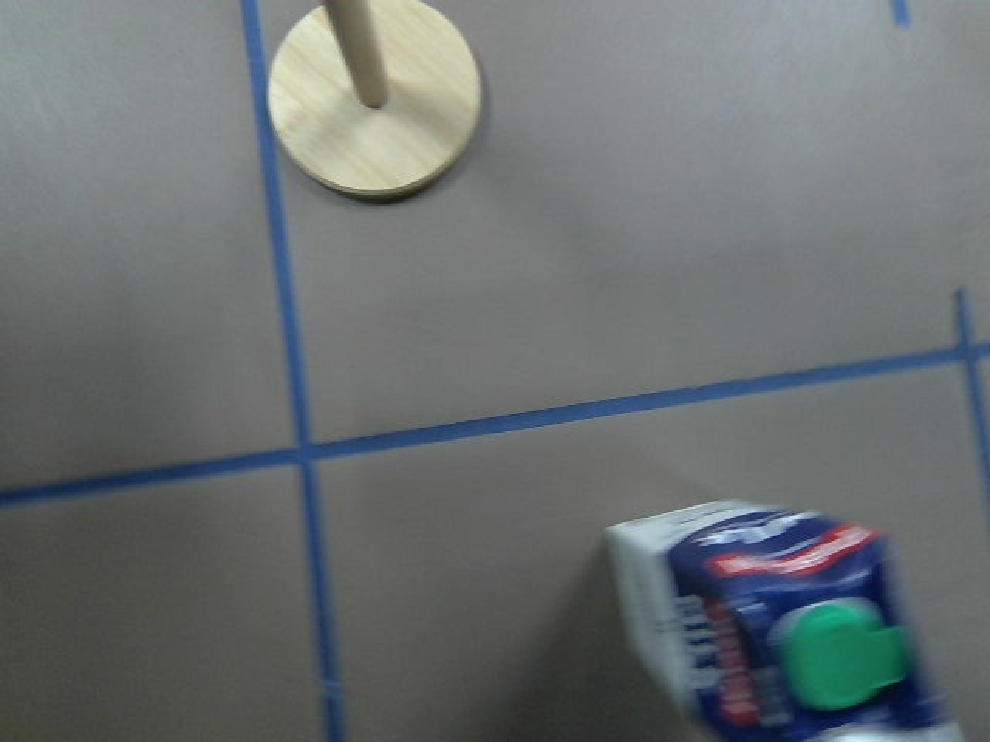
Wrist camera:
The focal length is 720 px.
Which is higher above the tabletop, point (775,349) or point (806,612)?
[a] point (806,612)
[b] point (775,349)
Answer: [a] point (806,612)
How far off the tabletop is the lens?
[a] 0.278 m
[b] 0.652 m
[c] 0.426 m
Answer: [c] 0.426 m
